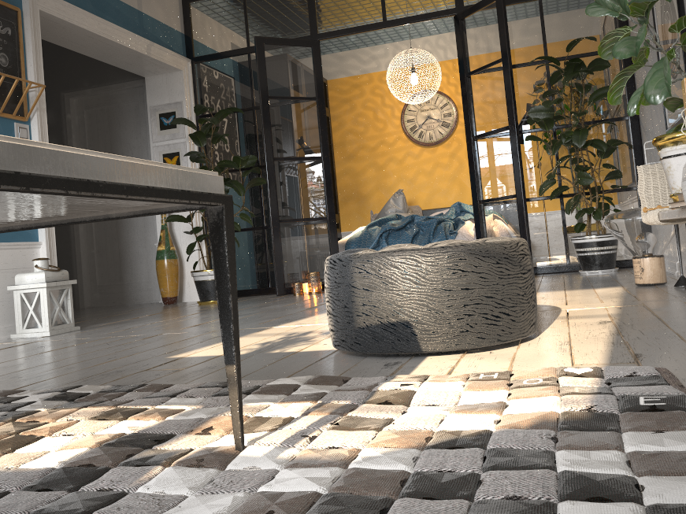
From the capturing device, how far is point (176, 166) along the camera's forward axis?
42.8 inches

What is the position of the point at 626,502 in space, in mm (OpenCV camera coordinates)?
(343, 296, 861)

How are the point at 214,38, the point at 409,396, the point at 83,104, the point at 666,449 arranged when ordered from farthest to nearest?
the point at 83,104
the point at 214,38
the point at 409,396
the point at 666,449

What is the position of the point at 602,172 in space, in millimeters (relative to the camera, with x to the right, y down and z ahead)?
(2133, -694, 5699)

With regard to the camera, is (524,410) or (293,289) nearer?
(524,410)

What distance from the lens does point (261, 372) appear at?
217 cm

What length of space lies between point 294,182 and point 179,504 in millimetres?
5302

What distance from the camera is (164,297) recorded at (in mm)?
6459

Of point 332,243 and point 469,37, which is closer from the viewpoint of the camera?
point 469,37

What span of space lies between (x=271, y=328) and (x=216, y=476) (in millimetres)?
2347

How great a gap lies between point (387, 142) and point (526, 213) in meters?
3.75

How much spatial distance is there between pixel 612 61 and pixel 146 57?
400 centimetres

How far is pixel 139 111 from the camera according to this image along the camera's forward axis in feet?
23.7

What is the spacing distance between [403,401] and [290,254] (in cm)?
471

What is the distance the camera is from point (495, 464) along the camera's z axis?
1.04 m

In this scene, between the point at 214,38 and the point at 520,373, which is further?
the point at 214,38

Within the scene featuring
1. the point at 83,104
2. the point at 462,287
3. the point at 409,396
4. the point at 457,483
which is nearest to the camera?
the point at 457,483

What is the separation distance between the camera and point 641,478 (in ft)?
3.08

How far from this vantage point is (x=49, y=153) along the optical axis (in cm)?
81

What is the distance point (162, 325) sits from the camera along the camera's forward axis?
4268 mm

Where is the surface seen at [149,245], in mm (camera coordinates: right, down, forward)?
(-2009, -125, 7237)

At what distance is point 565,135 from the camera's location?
5.21 meters

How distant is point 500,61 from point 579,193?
48.9 inches
